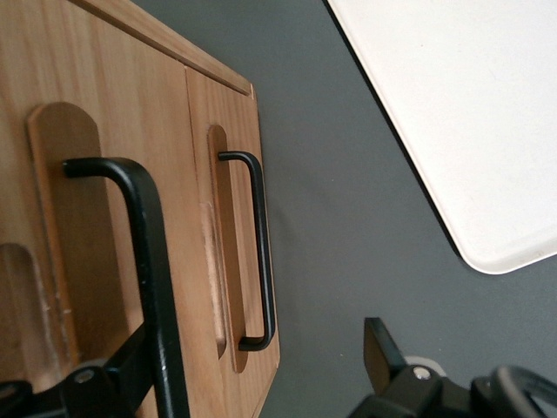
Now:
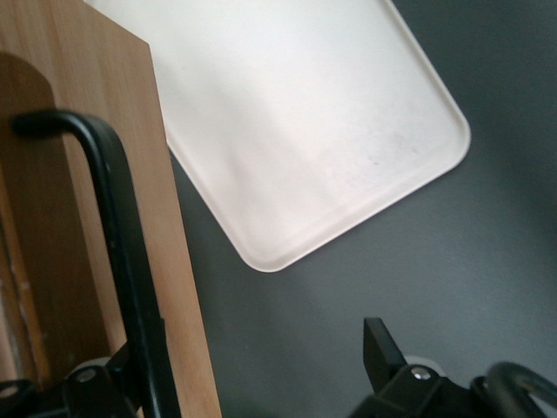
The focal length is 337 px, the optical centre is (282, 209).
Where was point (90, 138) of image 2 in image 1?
moved
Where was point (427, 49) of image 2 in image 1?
out of view
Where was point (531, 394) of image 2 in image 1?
on the gripper
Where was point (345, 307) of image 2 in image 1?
out of view
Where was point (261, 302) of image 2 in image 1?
[468, 305]
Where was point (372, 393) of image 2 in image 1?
on the gripper
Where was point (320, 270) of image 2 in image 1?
[547, 277]
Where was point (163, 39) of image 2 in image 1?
[402, 12]
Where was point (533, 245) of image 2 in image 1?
out of view
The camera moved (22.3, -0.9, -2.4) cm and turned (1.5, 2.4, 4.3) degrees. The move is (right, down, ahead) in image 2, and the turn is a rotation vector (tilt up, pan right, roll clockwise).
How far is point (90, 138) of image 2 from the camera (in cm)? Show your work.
Match in image 1: it moved, so can't triangulate
Depth by eye ~ 10.8 cm
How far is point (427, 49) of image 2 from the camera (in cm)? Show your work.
Match in image 1: out of view, so can't triangulate
Depth by eye ~ 32.4 cm
